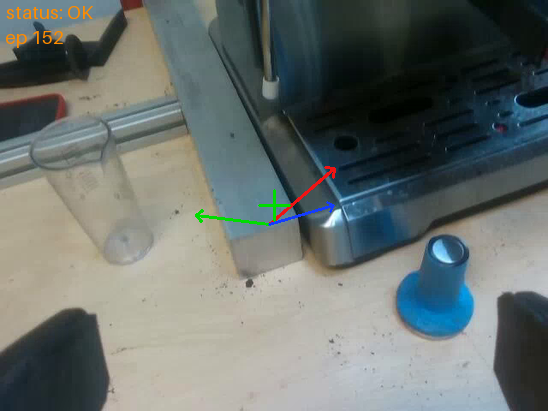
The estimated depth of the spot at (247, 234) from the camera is 351 millimetres.
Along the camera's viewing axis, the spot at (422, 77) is 436 millimetres out.
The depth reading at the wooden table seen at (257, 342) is 351 millimetres.
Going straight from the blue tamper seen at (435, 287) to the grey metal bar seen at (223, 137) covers 201 millimetres.
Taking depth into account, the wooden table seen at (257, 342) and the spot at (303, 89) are 202 millimetres apart.
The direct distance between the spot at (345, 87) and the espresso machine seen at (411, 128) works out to 70 millimetres.
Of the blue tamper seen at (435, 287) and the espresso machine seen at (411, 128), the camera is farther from the espresso machine.
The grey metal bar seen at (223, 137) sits 416 millimetres from the camera.
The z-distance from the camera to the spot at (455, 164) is 370 millimetres.
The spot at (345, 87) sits 432 millimetres from the camera.
